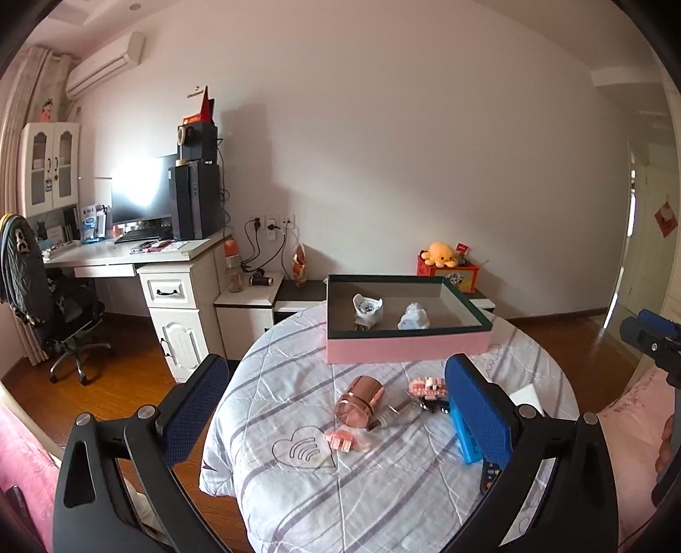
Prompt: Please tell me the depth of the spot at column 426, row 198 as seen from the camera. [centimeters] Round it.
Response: Around 140cm

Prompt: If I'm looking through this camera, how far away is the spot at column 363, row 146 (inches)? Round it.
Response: Around 51in

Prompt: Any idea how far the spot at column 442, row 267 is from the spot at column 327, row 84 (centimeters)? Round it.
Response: Around 120cm

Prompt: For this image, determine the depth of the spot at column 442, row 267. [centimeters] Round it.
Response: Around 132cm

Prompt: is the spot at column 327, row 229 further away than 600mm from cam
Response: Yes

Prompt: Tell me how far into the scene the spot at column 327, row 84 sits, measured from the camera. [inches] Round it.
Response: Around 46in

